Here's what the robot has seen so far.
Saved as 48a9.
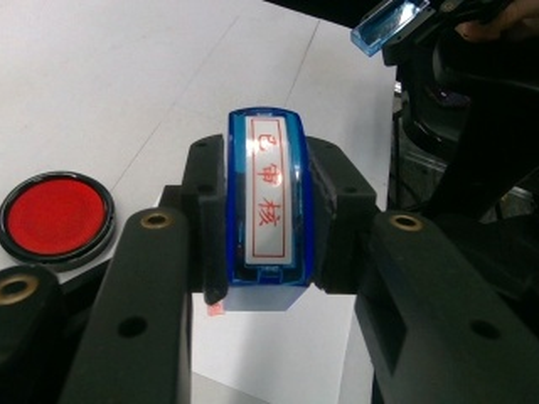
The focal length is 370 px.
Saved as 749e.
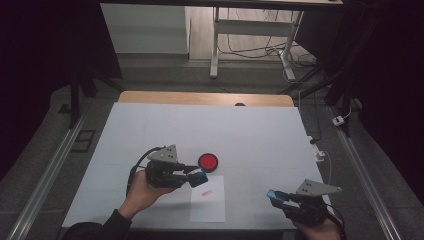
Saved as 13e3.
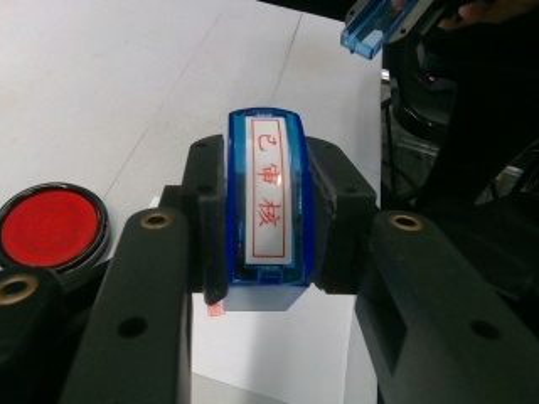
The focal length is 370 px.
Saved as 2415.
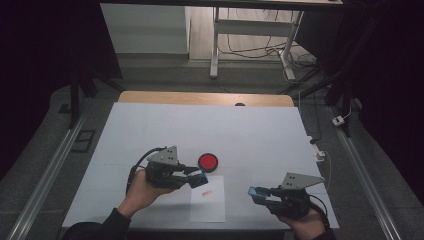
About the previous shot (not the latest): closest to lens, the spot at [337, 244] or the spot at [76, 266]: The spot at [337, 244].
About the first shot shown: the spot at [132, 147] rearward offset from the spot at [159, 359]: 23 centimeters.
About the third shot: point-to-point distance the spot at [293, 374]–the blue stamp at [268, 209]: 16 centimeters.
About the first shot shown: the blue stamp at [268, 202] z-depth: 9 centimeters.
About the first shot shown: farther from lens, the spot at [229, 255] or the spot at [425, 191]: The spot at [425, 191].
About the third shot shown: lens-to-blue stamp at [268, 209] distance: 8 centimeters.
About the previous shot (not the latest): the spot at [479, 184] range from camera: 42 centimeters.
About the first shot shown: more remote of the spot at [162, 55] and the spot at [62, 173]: The spot at [162, 55].
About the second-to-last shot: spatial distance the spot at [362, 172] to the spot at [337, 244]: 24 centimeters.
